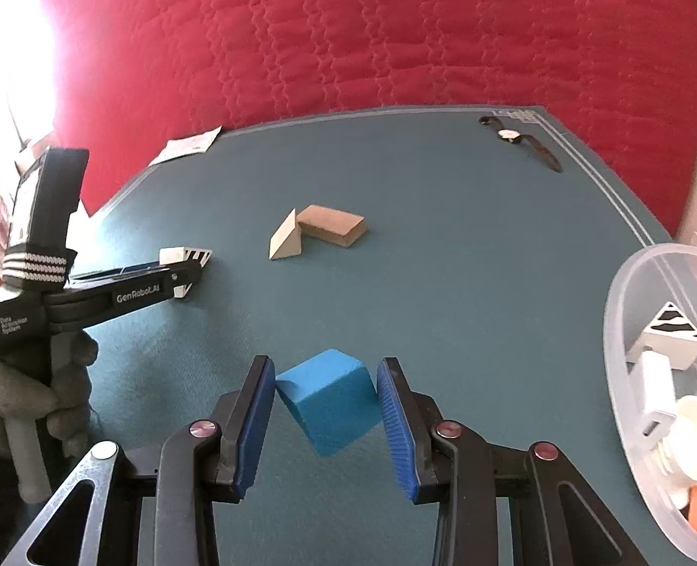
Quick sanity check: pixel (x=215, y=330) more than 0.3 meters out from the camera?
No

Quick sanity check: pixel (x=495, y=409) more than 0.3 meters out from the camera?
No

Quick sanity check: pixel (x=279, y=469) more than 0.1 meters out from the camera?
Yes

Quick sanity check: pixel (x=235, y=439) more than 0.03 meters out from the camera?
Yes

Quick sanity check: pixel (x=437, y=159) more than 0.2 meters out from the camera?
Yes

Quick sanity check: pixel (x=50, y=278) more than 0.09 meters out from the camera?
Yes

